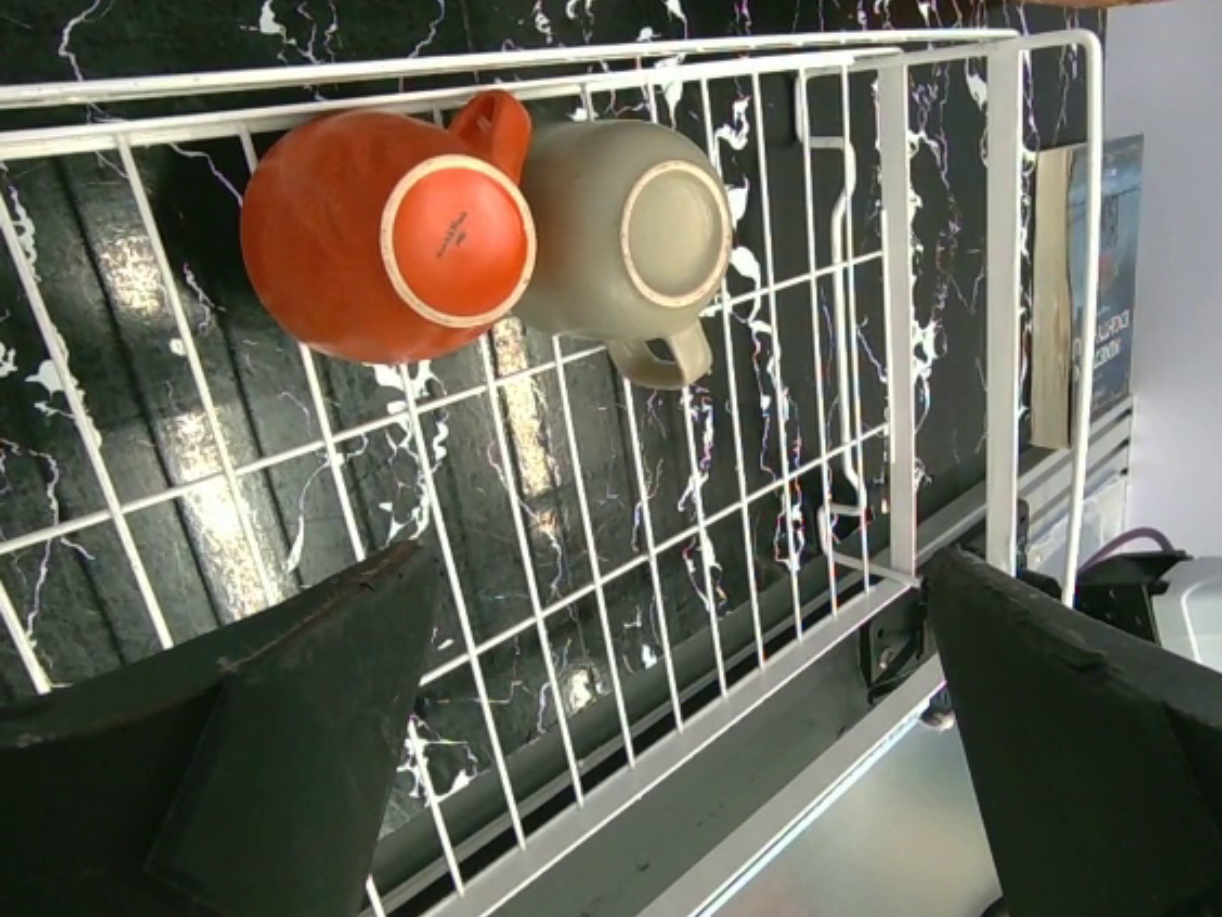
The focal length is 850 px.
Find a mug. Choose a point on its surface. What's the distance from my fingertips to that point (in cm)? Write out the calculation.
Where the fingertips would meet: pixel (685, 555), depth ≈ 14.9 cm
Mug: pixel (386, 226), depth ≈ 17.7 cm
Forward = object depth − fingertip depth = 17.7 − 14.9 = 2.8 cm
Right of the fingertips ≈ -6.3 cm
Down from the fingertips ≈ -6.5 cm
Distance = √(forward² + right² + down²) = √(2.8² + (-6.3)² + (-6.5)²) = 9.5 cm
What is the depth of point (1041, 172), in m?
0.563
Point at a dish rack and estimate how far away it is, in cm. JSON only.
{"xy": [839, 551], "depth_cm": 48.3}
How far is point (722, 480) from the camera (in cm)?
41.1
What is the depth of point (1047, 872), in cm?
9.9
